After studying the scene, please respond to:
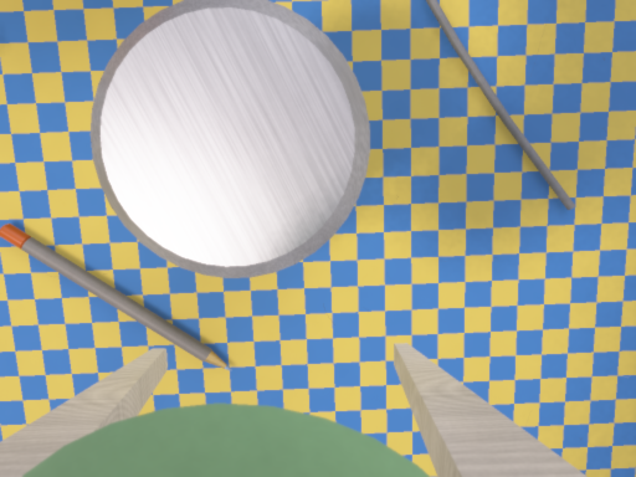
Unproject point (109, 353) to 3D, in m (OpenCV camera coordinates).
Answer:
(-0.106, 0.058, 0.249)

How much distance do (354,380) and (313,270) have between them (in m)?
0.062

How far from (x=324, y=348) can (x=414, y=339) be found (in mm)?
46

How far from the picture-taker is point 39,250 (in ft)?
0.761

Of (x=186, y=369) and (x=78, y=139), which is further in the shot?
(x=186, y=369)

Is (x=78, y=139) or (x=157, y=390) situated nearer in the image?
(x=78, y=139)

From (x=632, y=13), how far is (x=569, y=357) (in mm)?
167

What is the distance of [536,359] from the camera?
252 mm

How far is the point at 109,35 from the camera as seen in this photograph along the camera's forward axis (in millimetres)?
222

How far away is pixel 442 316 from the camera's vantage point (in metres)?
0.248

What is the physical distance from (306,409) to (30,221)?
0.165 meters

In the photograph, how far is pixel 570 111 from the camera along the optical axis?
0.758 feet

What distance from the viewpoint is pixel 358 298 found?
0.245 m

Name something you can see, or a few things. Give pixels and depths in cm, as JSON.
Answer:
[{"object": "pen", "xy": [109, 295], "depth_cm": 23.6}, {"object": "can", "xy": [230, 137], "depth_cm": 11.2}]

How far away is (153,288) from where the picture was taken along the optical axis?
24.3cm

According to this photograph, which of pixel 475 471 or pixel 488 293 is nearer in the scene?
pixel 475 471

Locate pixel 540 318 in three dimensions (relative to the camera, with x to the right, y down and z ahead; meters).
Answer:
(0.113, 0.041, 0.249)

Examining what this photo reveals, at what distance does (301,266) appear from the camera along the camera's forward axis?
242 mm
